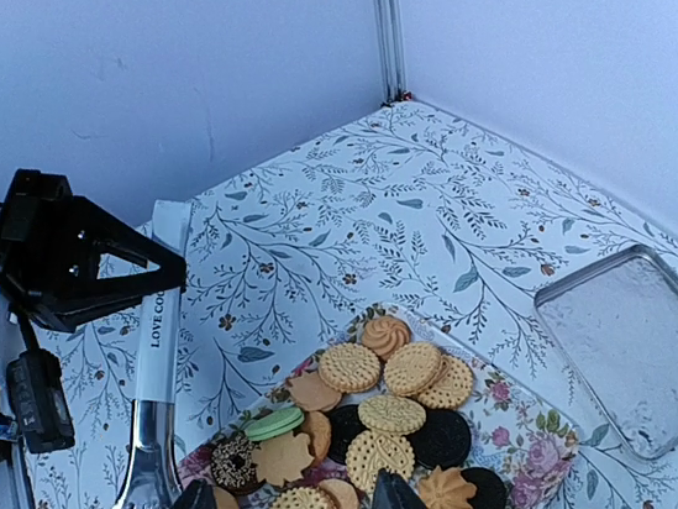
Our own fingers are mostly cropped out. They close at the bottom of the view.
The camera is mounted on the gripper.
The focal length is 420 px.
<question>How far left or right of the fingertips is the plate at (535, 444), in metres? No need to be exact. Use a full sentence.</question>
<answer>Lining my fingers up with the plate at (535, 444) takes a sideways move of 0.18 m right.</answer>
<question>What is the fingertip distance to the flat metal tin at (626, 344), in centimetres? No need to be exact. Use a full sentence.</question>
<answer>The separation between the fingertips and the flat metal tin at (626, 344) measures 35 cm.</answer>
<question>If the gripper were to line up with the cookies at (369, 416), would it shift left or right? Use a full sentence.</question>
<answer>For alignment with the cookies at (369, 416), the direction of travel is right.</answer>
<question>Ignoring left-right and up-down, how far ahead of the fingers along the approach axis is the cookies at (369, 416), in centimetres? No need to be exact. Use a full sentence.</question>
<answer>Looking down the gripper's axis, the fingertips are behind the cookies at (369, 416) by 14 cm.</answer>
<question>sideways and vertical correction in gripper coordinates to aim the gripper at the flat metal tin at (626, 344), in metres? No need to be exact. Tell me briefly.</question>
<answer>Go 0.30 m right and 0.09 m down.</answer>
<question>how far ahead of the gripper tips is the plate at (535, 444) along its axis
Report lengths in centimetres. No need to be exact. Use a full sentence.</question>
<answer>Ignoring sideways offset, the plate at (535, 444) is ahead of the fingertips along the gripper's axis by 12 cm.</answer>
